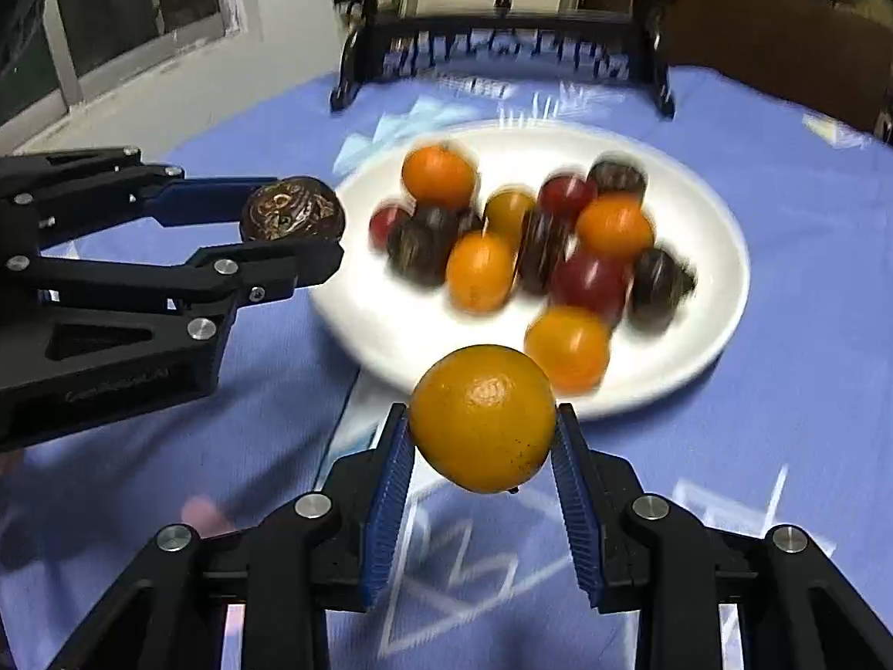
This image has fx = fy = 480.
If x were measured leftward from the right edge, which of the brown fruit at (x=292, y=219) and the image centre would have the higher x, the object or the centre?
The object

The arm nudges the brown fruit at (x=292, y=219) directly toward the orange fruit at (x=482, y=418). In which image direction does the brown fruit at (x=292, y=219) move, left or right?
Right

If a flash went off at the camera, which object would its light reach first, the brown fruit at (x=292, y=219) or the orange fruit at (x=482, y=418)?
The orange fruit

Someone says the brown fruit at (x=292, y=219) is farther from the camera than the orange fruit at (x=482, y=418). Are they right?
Yes

